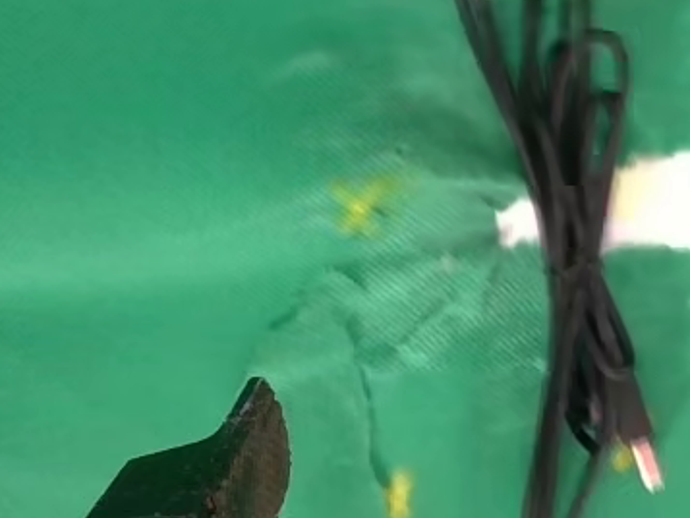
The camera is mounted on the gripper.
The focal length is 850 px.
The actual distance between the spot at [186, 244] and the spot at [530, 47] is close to 3.8 inches.
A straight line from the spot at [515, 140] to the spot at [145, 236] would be 3.6 inches long.
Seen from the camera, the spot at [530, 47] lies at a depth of 8.0 inches.
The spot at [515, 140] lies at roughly 8.1 inches from the camera.
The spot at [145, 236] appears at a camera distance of 8.5 inches.
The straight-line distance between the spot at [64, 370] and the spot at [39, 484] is 1.2 inches.
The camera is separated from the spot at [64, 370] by 8.6 inches.
